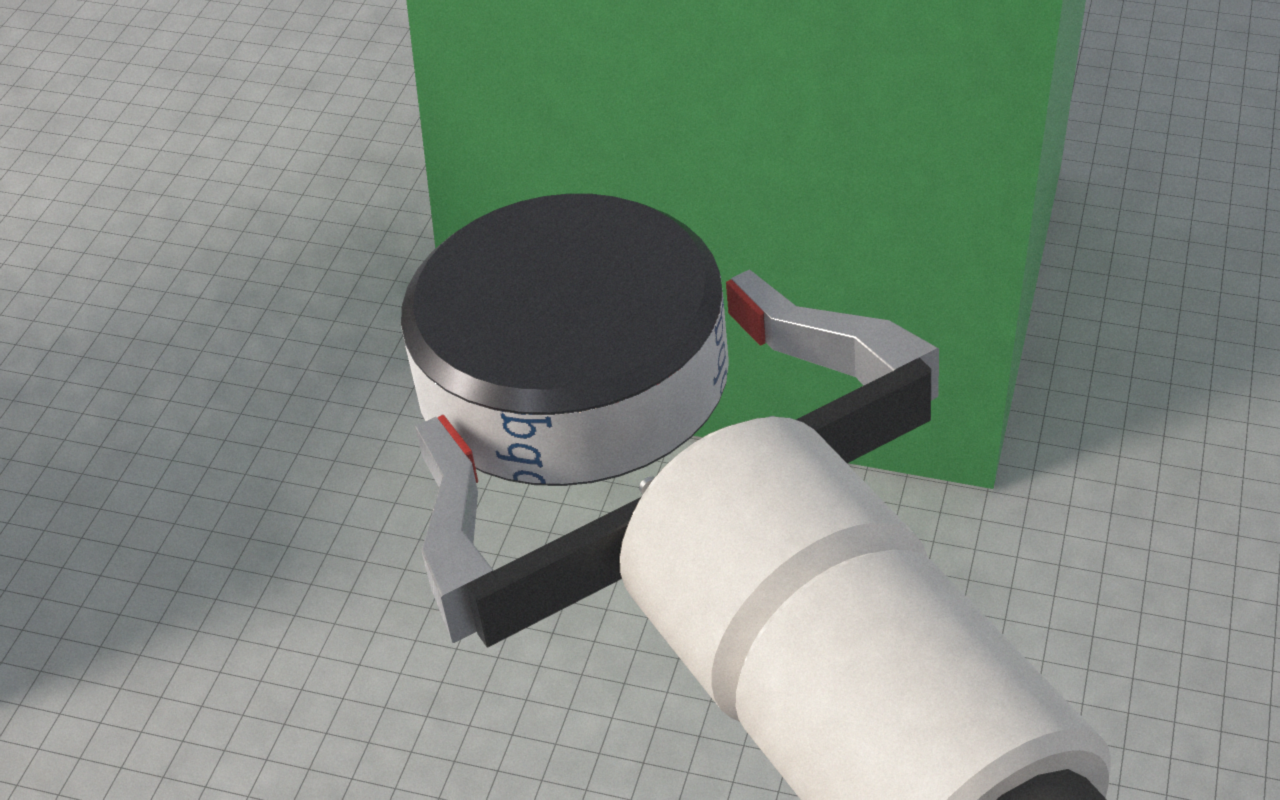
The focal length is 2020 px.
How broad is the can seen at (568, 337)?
The can seen at (568, 337) has a width of 8.2 cm.
